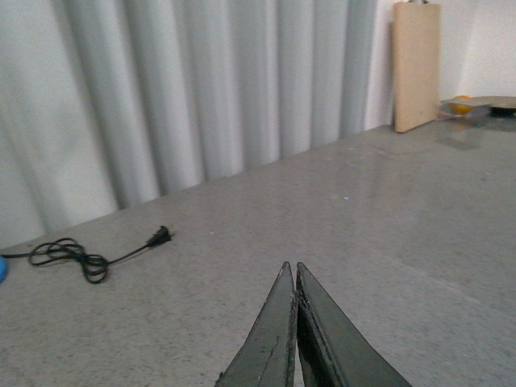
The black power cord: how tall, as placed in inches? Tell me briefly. Its top is 0.7 inches up.
